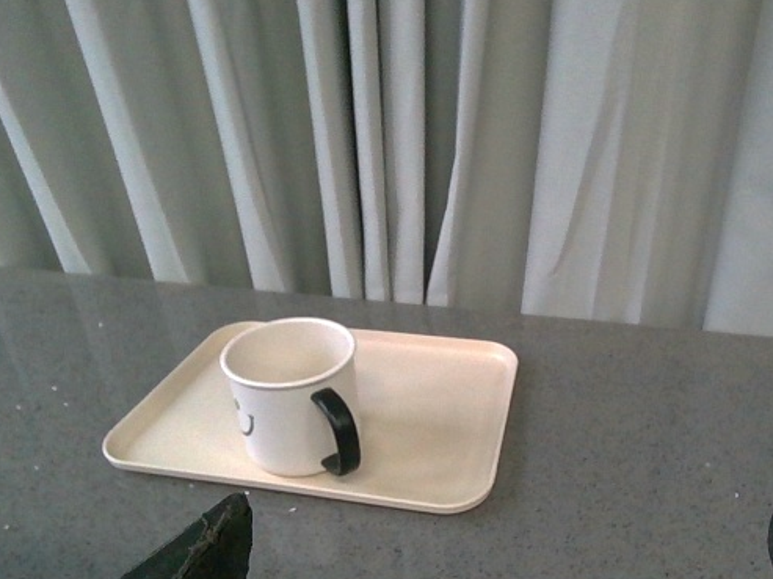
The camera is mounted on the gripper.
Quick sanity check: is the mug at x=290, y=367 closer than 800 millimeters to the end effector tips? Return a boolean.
True
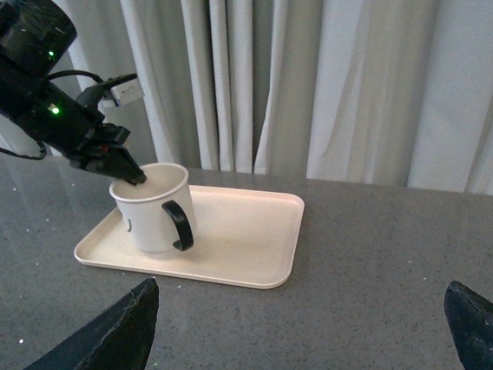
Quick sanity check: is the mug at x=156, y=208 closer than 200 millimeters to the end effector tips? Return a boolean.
False
